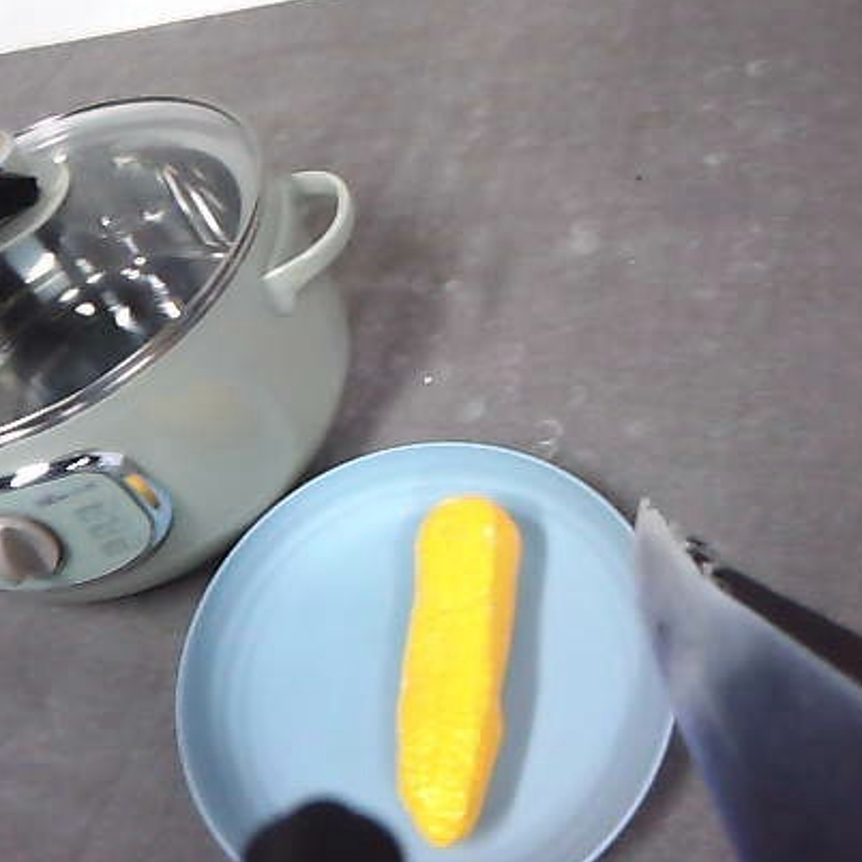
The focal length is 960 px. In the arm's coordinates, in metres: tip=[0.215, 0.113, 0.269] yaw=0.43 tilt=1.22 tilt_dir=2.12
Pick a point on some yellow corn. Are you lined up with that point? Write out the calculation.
Yellow corn: pixel (462, 659)
Spot straight below the gripper: below the picture
Gap right in the picture ≈ -0.010 m
Gap up in the picture ≈ 0.108 m
Picture right, in the arm's axes = (cos(yaw), sin(yaw)) = (cos(0.43), sin(0.43)) = (0.909, 0.417)
Picture up, in the arm's axes = (-sin(yaw), cos(yaw)) = (-0.417, 0.909)
Move = gap right * picture right + gap up * picture up = -0.010 * (0.909, 0.417) + 0.108 * (-0.417, 0.909) = (-0.054, 0.094) m
Target = tip + move = (0.215, 0.113) + (-0.054, 0.094) = (0.161, 0.207) m
Length of the move = sqrt((-0.054)^2 + 0.094^2) = 0.108 m
Lined up (within 0.02 m)? 0.108 >= 0.02, so no
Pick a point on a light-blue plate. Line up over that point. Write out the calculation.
Light-blue plate: pixel (292, 670)
Spot straight below the gripper: below the picture
Gap right in the picture ≈ -0.087 m
Gap up in the picture ≈ 0.136 m
Picture right, in the arm's axes = (cos(yaw), sin(yaw)) = (cos(0.43), sin(0.43)) = (0.909, 0.417)
Picture up, in the arm's axes = (-sin(yaw), cos(yaw)) = (-0.417, 0.909)
Move = gap right * picture right + gap up * picture up = -0.087 * (0.909, 0.417) + 0.136 * (-0.417, 0.909) = (-0.136, 0.087) m
Target = tip + move = (0.215, 0.113) + (-0.136, 0.087) = (0.079, 0.200) m
Length of the move = sqrt((-0.136)^2 + 0.087^2) = 0.161 m
Lined up to begin with (within 0.02 m)? 0.161 >= 0.02, so no
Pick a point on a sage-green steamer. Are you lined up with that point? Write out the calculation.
Sage-green steamer: pixel (230, 393)
Spot straight below the gripper: below the picture
Gap right in the picture ≈ -0.085 m
Gap up in the picture ≈ 0.213 m
Picture right, in the arm's axes = (cos(yaw), sin(yaw)) = (cos(0.43), sin(0.43)) = (0.909, 0.417)
Picture up, in the arm's axes = (-sin(yaw), cos(yaw)) = (-0.417, 0.909)
Move = gap right * picture right + gap up * picture up = -0.085 * (0.909, 0.417) + 0.213 * (-0.417, 0.909) = (-0.166, 0.158) m
Target = tip + move = (0.215, 0.113) + (-0.166, 0.158) = (0.049, 0.271) m
Length of the move = sqrt((-0.166)^2 + 0.158^2) = 0.229 m
Lined up (within 0.02 m)? 0.229 >= 0.02, so no
